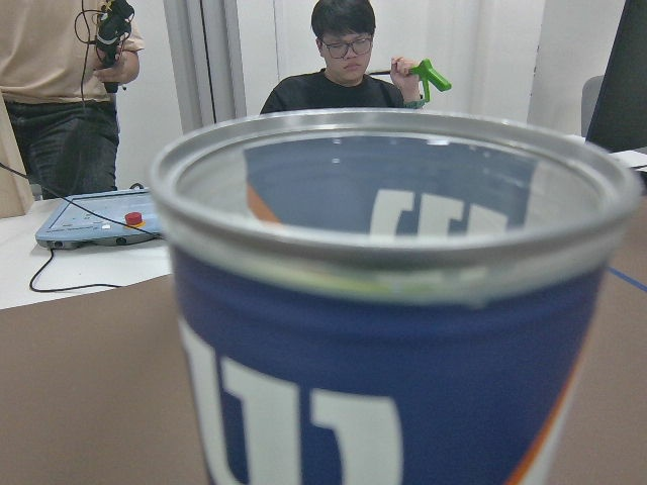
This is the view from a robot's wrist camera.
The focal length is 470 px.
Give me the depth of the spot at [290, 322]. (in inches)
I'd say 4.7 in.

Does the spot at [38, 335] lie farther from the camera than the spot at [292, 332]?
Yes

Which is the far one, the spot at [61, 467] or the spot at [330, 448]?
The more distant is the spot at [61, 467].

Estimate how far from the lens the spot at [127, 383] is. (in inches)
The camera is 14.7 in from the spot at [127, 383].

